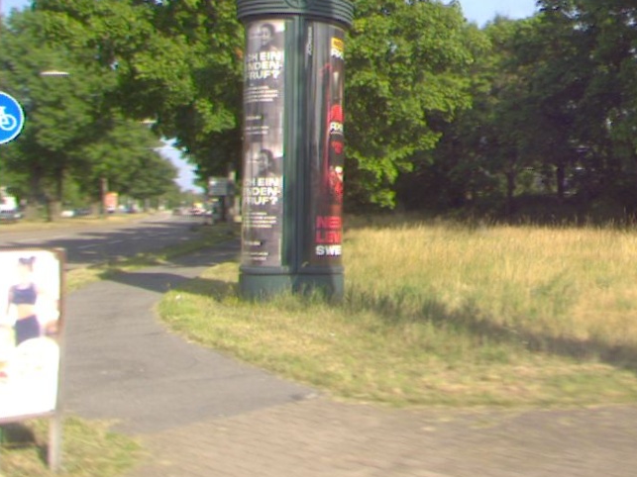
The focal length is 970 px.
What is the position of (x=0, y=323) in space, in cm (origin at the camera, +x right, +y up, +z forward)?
(-164, -43, 574)

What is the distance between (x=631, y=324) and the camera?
33.1ft

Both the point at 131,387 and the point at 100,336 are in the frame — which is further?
the point at 100,336

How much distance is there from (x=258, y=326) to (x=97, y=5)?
40.3ft

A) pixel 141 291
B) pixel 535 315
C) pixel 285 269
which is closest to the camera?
pixel 535 315

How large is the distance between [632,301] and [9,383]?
290 inches

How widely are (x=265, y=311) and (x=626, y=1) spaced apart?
2484 centimetres

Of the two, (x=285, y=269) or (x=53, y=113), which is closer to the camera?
(x=285, y=269)

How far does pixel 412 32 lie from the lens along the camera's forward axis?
20.8 m

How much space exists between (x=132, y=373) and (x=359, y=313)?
3467 millimetres

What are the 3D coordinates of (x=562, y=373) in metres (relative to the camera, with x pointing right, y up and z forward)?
(2.01, -1.10, 7.93)

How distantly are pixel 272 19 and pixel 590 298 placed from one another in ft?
19.8

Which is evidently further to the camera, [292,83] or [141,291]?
[141,291]

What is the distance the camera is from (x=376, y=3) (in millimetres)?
20805

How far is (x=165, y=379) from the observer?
908 cm

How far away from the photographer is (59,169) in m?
77.1

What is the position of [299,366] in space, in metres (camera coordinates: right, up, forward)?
(-0.14, -1.12, 9.17)

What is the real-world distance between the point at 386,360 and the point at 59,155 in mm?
61412

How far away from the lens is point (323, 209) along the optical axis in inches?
570

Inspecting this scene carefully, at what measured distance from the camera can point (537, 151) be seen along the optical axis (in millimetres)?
47238

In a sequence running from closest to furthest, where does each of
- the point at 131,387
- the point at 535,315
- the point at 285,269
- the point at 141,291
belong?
the point at 131,387
the point at 535,315
the point at 285,269
the point at 141,291

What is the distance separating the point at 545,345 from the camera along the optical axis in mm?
8793

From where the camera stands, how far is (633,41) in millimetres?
33869
